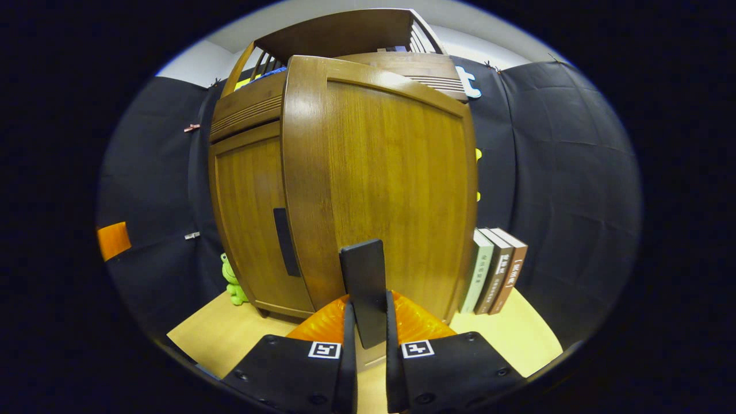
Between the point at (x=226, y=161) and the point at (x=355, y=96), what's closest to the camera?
point at (x=355, y=96)
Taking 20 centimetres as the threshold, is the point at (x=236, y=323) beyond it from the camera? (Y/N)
Y.
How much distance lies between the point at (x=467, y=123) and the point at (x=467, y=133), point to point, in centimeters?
2.1
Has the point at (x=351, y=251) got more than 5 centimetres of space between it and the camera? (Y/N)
Y.
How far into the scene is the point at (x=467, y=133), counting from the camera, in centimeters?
22.3
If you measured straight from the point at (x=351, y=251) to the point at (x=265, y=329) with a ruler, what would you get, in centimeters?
60.5
